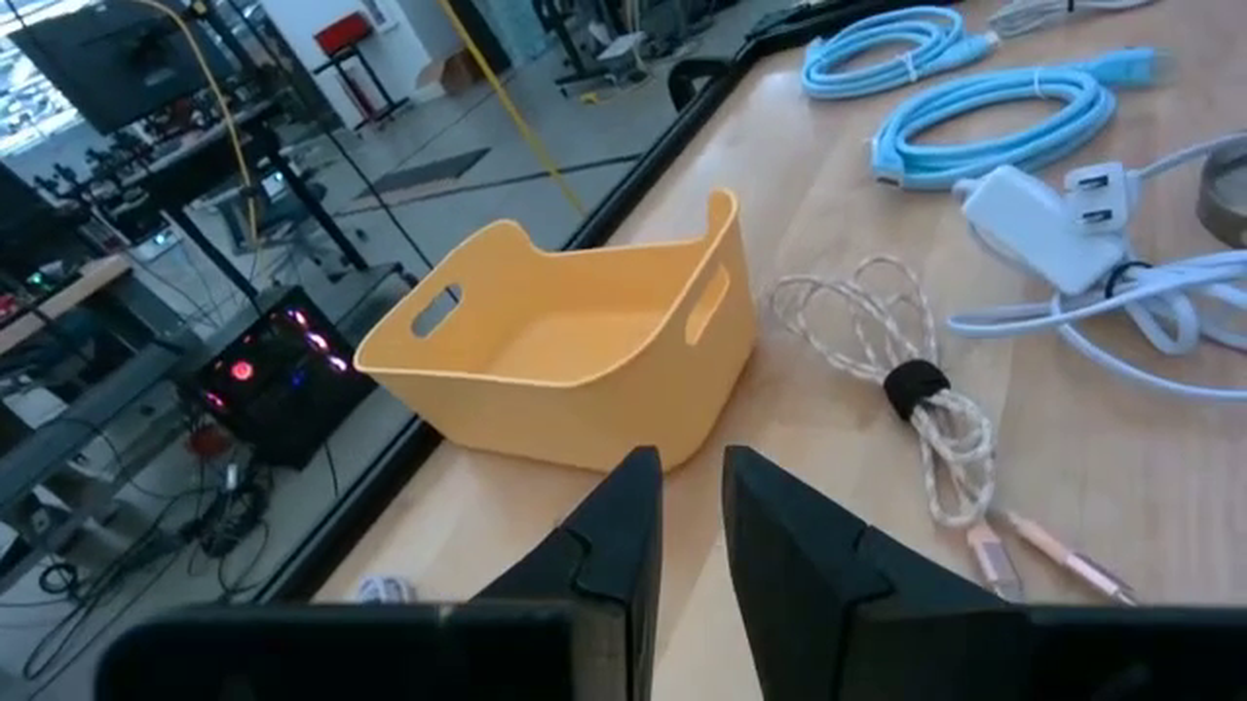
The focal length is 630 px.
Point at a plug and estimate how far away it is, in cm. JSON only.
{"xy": [1016, 211], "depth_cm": 26.5}
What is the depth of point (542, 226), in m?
2.429
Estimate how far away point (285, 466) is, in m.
2.132
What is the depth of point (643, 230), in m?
0.512
